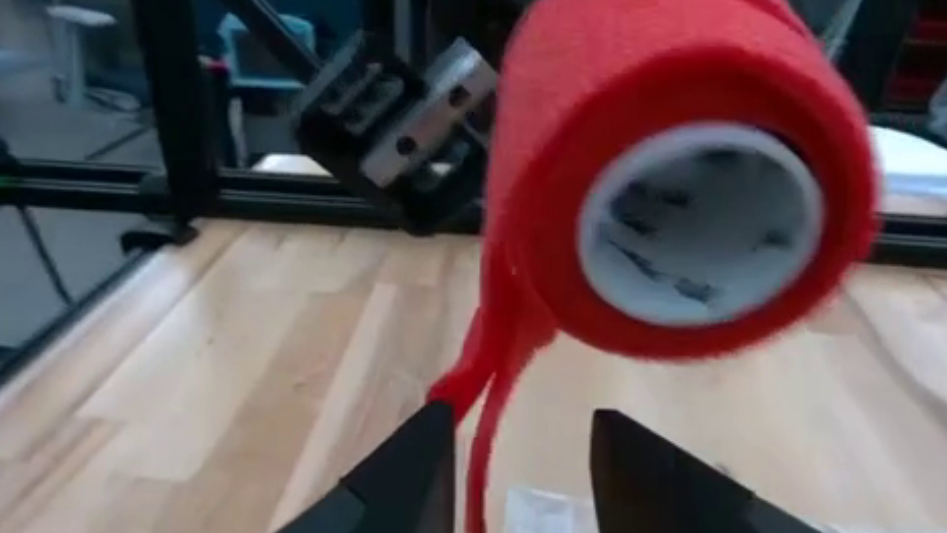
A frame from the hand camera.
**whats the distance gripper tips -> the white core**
1.8 inches

